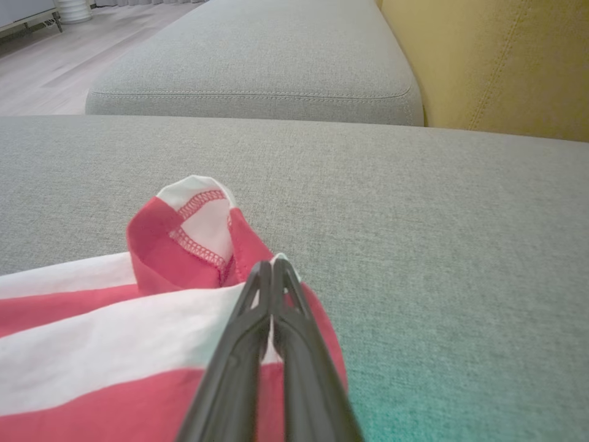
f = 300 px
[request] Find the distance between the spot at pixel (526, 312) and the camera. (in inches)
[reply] About 5.3in from the camera.
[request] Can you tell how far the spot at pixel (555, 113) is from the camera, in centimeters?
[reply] The spot at pixel (555, 113) sits about 36.9cm away.
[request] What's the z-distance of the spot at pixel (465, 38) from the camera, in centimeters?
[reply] Depth: 40.7cm.
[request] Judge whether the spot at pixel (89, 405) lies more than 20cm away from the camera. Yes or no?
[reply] no
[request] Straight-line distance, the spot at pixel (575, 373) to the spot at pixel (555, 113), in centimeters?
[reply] It comes to 36.4cm.
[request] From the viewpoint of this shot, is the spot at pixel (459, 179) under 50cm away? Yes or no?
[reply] yes
